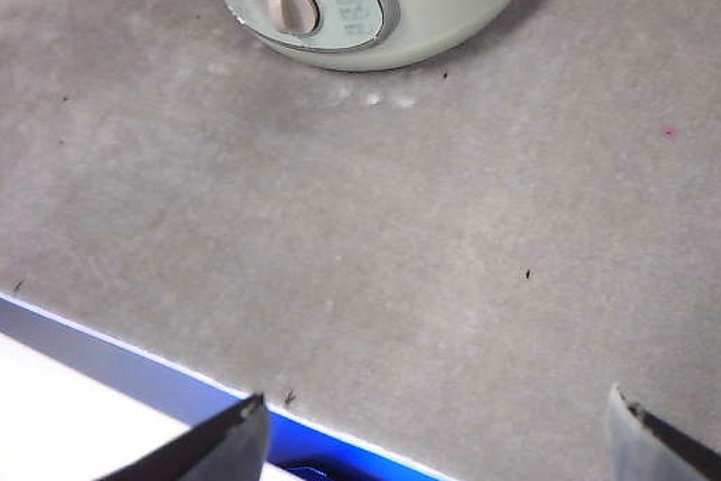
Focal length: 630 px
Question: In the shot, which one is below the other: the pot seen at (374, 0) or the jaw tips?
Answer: the jaw tips

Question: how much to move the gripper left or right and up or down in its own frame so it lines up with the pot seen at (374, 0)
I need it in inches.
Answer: 1.7 to the left, then 3.7 up

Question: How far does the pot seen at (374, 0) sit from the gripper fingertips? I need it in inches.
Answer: 12.3

